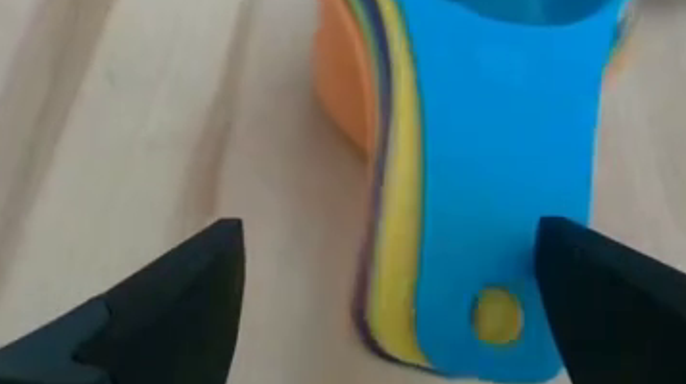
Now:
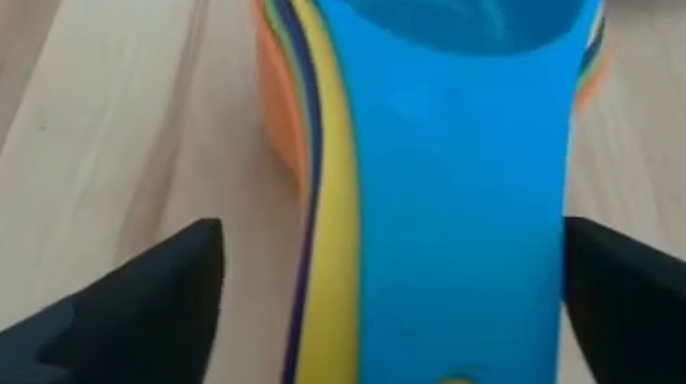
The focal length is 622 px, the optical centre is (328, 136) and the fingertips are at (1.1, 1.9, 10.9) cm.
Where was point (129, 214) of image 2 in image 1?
[192, 165]
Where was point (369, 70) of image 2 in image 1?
[435, 35]
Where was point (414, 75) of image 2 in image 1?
[475, 38]
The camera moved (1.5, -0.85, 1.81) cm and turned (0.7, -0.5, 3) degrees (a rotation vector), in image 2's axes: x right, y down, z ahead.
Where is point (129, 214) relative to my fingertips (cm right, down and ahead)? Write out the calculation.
Same point in image 1: (192, 165)
Lens distortion: small
Corrected for the turn = (192, 165) rotated by (-0.7, 0.5, -3) degrees = (199, 179)
Disparity in x = 199 − 129 = 70 px
Pixels from centre = 199 − 328 = -129 px
Depth = (focal length × move right − pixels from centre × move ahead) ÷ disparity = (622 × 1.5 − (-129) × 1.81) ÷ 70 = (933 − (-233.49)) ÷ 70 = 1166.49 ÷ 70 = 16.7 cm
Right of the camera = (x − centre x) × depth ÷ focal length = (129 − 328) × 16.7 ÷ 622 = -5.3 cm
Down from the camera = (y − centre y) × depth ÷ focal length = (214 − 136) × 16.7 ÷ 622 = 2.1 cm
Offset = (right, down, depth) − fingertips = (-5.3, 2.1, 16.7) − (1.1, 1.9, 10.9) = (-6.4, 0.2, 5.8) cm
Between the fingers? no
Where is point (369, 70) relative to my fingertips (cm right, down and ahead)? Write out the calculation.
Same point in image 1: (435, 35)
Lens distortion: small
Corrected for the turn = (435, 35) rotated by (-0.7, 0.5, -3) degrees = (435, 37)
Disparity in x = 435 − 369 = 66 px
Pixels from centre = 435 − 328 = 107 px
Depth = (focal length × move right − pixels from centre × move ahead) ÷ disparity = (622 × 1.5 − 107 × 1.81) ÷ 66 = (933 − 193.67) ÷ 66 = 739.33 ÷ 66 = 11.2 cm
Right of the camera = (x − centre x) × depth ÷ focal length = (369 − 328) × 11.2 ÷ 622 = 0.7 cm
Down from the camera = (y − centre y) × depth ÷ focal length = (70 − 136) × 11.2 ÷ 622 = -1.2 cm
Offset = (right, down, depth) − fingertips = (0.7, -1.2, 11.2) − (1.1, 1.9, 10.9) = (-0.4, -3.1, 0.3) cm
Between the fingers? no
